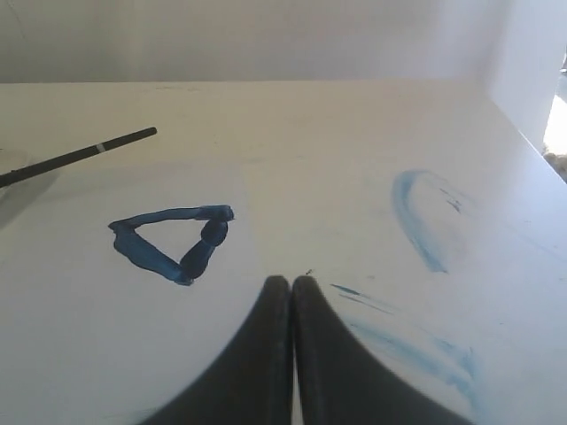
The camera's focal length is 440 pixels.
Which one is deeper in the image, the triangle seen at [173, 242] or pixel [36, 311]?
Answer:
The triangle seen at [173, 242].
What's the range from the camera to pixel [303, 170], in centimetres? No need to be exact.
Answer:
48cm.
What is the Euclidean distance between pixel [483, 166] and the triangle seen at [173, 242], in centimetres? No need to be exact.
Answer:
34cm.
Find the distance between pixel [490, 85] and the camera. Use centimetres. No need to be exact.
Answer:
75cm.
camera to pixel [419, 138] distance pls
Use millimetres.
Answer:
541mm.
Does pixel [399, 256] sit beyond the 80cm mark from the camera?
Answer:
No.
